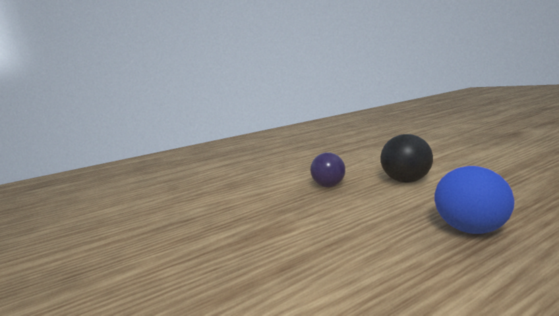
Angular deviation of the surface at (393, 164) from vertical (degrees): 1
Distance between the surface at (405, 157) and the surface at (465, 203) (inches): 4.4
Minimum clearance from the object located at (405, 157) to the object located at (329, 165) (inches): 1.6
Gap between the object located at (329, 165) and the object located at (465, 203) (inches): 4.5
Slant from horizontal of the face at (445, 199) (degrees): 76
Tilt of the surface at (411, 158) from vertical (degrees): 15
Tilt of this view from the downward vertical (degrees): 75
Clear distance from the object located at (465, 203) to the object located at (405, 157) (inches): 2.5
